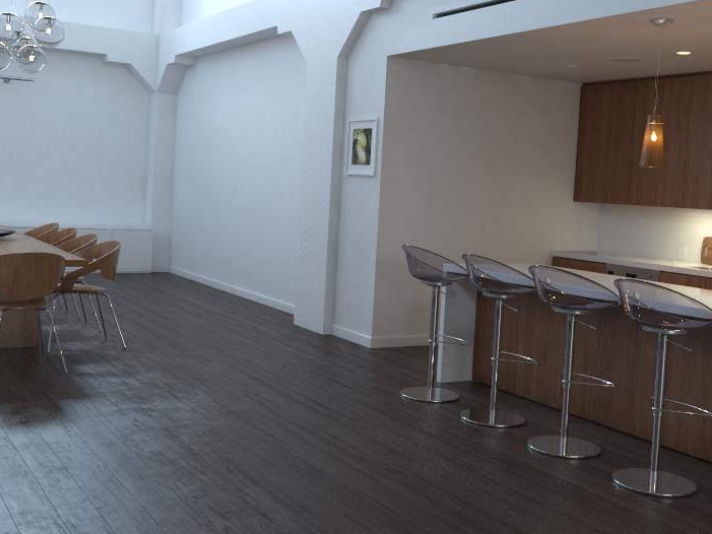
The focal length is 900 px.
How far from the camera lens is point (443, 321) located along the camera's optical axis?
651 cm

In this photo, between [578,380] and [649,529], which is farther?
[578,380]

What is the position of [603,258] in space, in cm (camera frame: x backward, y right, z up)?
(-816, 224, 8)

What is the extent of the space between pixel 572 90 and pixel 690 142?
144 centimetres

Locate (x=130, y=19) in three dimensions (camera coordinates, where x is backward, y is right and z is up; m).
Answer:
(-12.55, -3.18, 3.49)

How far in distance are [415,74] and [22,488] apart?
500 cm

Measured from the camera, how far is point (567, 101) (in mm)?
8641

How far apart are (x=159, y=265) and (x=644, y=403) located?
8828mm

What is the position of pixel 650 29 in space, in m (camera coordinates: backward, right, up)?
(-5.79, 1.91, 1.54)

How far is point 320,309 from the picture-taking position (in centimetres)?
838

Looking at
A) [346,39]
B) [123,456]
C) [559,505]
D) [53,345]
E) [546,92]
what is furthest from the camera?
[546,92]

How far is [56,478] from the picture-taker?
4.10 metres

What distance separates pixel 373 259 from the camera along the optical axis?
306 inches

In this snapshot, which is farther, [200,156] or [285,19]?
[200,156]

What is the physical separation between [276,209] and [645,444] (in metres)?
5.55

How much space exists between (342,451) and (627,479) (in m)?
1.43

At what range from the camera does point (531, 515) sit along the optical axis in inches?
157

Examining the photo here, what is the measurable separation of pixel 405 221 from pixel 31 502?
4.62 meters

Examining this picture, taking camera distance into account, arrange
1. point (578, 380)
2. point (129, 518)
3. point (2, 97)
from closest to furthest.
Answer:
1. point (129, 518)
2. point (578, 380)
3. point (2, 97)

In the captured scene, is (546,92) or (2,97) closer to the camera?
(546,92)

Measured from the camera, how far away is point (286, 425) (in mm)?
5184

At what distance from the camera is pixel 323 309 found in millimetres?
8322

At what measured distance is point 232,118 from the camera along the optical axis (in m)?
11.0
